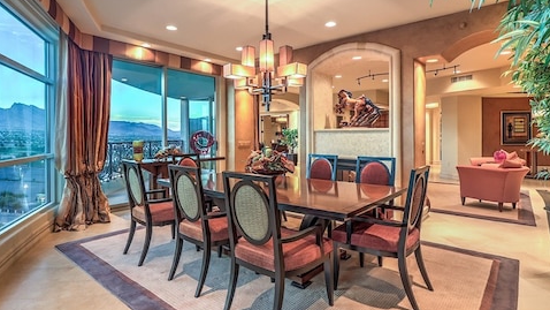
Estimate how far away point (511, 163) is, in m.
5.148
